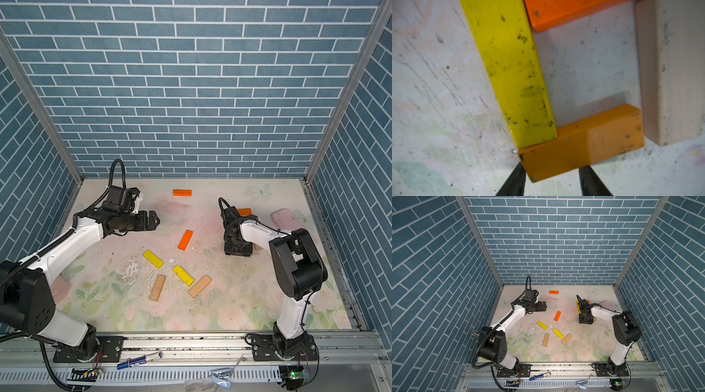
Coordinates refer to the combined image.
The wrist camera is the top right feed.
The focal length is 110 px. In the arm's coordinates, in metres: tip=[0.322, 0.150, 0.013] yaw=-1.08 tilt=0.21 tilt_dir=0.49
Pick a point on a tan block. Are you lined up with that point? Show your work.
Tan block: pixel (669, 76)
Spot straight below the gripper: (550, 164)
Gap right in the picture ≈ 0.069 m
Gap up in the picture ≈ 0.071 m
Picture right, in the arm's axes = (cos(yaw), sin(yaw)) = (cos(-1.08), sin(-1.08)) = (0.471, -0.882)
Picture up, in the arm's axes = (-sin(yaw), cos(yaw)) = (0.882, 0.471)
Move = gap right · picture right + gap up · picture up = 0.069 · (0.471, -0.882) + 0.071 · (0.882, 0.471) = (0.095, -0.027) m
Goal = tip + move = (0.322, 0.150) + (0.095, -0.027) = (0.417, 0.123) m
Length of the move = √(0.095² + (-0.027)²) = 0.099 m
Lined up (within 0.02 m)? 0.099 ≥ 0.02, so no
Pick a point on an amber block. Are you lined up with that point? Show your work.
Amber block: pixel (582, 143)
Spot straight below the gripper: (550, 164)
Gap right in the picture ≈ 0.021 m
Gap up in the picture ≈ 0.029 m
Picture right, in the arm's axes = (cos(yaw), sin(yaw)) = (cos(-1.08), sin(-1.08)) = (0.471, -0.882)
Picture up, in the arm's axes = (-sin(yaw), cos(yaw)) = (0.882, 0.471)
Move = gap right · picture right + gap up · picture up = 0.021 · (0.471, -0.882) + 0.029 · (0.882, 0.471) = (0.035, -0.005) m
Goal = tip + move = (0.322, 0.150) + (0.035, -0.005) = (0.357, 0.145) m
Length of the move = √(0.035² + (-0.005)²) = 0.035 m
Lined up (within 0.02 m)? 0.035 ≥ 0.02, so no
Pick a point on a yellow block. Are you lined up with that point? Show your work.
Yellow block: pixel (510, 68)
Spot straight below the gripper: (550, 164)
Gap right in the picture ≈ -0.023 m
Gap up in the picture ≈ 0.074 m
Picture right, in the arm's axes = (cos(yaw), sin(yaw)) = (cos(-1.08), sin(-1.08)) = (0.471, -0.882)
Picture up, in the arm's axes = (-sin(yaw), cos(yaw)) = (0.882, 0.471)
Move = gap right · picture right + gap up · picture up = -0.023 · (0.471, -0.882) + 0.074 · (0.882, 0.471) = (0.054, 0.055) m
Goal = tip + move = (0.322, 0.150) + (0.054, 0.055) = (0.376, 0.205) m
Length of the move = √(0.054² + 0.055²) = 0.077 m
Lined up (within 0.02 m)? 0.077 ≥ 0.02, so no
